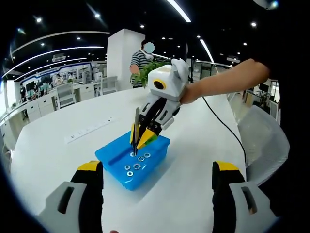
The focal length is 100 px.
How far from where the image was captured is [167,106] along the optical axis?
0.222 m

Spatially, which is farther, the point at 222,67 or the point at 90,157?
the point at 222,67

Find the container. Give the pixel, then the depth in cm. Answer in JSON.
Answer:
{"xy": [112, 156], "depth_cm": 24.6}

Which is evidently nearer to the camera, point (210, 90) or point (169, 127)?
point (210, 90)

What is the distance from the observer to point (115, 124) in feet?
1.411

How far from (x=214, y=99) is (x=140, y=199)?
3.757 feet

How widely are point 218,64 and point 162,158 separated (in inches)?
246.03

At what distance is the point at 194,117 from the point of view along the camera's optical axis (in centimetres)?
54.1

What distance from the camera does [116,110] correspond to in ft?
1.938

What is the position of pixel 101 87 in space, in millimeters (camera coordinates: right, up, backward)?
(-1345, 710, -2125)

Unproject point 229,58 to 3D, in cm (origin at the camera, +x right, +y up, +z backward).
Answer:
(377.7, 303.5, -368.7)

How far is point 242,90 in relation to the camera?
0.194 m

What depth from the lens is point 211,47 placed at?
11.293ft

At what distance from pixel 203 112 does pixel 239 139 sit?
32.0 centimetres

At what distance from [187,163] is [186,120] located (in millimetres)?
275

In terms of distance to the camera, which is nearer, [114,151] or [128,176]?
[128,176]

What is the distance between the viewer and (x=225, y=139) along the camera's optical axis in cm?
35.0

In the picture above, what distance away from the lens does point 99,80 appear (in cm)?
266.3
